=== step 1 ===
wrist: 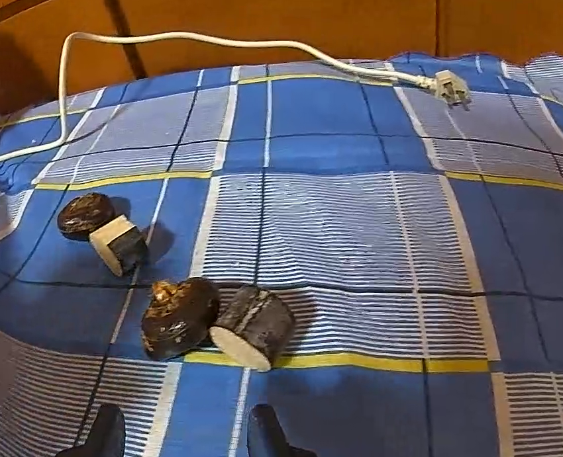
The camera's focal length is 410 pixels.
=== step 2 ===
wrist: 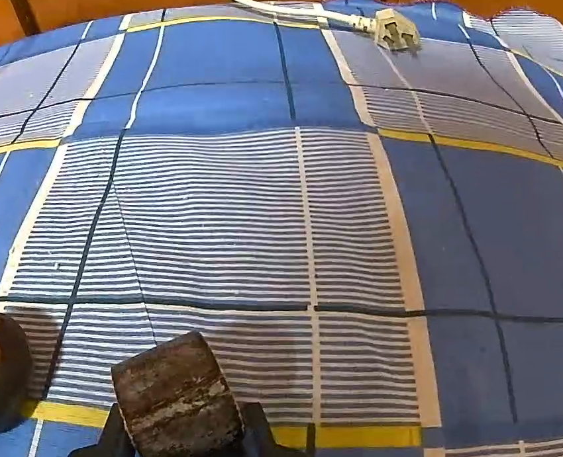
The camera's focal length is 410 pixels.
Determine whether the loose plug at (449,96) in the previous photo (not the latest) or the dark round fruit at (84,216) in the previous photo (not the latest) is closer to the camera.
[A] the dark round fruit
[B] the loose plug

[A] the dark round fruit

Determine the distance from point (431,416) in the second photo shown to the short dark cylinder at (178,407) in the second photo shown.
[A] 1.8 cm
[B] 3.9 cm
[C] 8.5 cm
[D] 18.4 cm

[C] 8.5 cm

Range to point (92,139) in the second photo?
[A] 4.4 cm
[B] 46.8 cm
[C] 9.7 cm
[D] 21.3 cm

[D] 21.3 cm

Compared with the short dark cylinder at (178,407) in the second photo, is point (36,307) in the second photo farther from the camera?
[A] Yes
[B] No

[A] Yes

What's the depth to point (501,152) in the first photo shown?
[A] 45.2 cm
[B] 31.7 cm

[B] 31.7 cm

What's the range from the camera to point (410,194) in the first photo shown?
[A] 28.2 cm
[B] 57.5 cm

[A] 28.2 cm

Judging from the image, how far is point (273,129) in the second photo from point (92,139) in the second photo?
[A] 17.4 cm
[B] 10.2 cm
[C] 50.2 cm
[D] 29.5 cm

[B] 10.2 cm

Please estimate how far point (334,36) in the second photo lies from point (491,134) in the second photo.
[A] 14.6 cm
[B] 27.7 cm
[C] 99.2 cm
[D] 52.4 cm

[A] 14.6 cm

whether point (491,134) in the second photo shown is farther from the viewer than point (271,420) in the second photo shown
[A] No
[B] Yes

[B] Yes

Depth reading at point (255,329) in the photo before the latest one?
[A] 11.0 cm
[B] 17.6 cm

[B] 17.6 cm

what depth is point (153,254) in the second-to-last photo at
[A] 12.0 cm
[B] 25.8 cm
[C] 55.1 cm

[B] 25.8 cm

